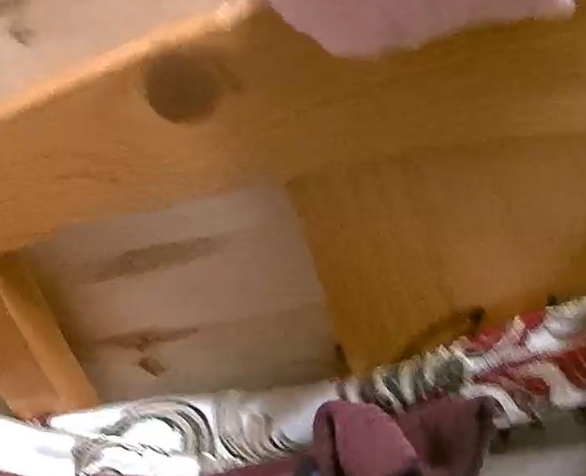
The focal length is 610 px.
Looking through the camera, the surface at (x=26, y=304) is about 10.2 inches away.
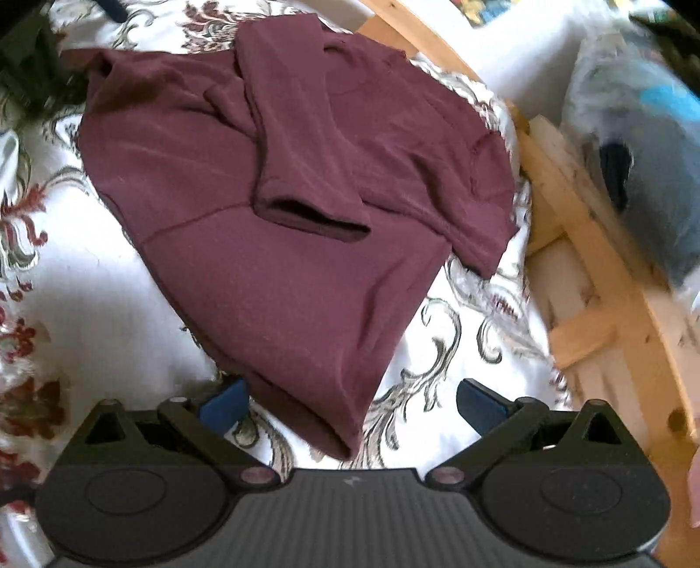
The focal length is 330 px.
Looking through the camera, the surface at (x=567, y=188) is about 16.1 inches away.
